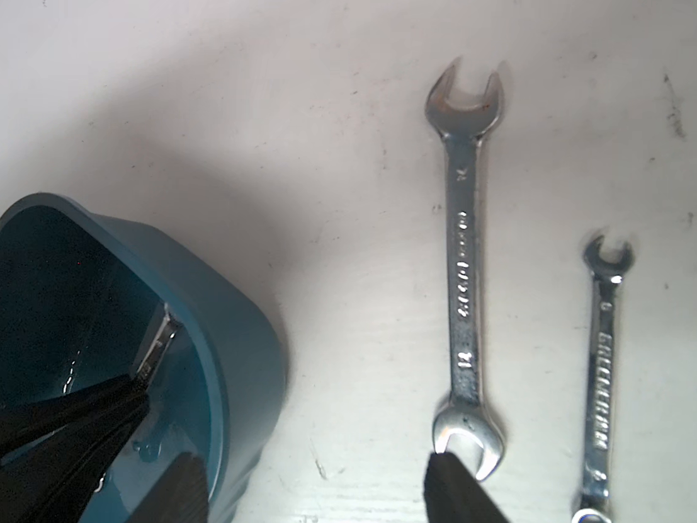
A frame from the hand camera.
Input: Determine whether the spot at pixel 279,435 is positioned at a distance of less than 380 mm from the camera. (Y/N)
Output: Y
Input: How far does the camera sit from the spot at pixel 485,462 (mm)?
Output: about 173 mm
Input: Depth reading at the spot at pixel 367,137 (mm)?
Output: about 191 mm
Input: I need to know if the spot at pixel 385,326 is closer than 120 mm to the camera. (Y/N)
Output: N
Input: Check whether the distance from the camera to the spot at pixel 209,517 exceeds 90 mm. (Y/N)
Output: Y
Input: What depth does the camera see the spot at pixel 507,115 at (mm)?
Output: about 171 mm
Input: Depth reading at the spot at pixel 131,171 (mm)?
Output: about 245 mm
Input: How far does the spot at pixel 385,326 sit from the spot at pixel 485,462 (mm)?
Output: about 61 mm
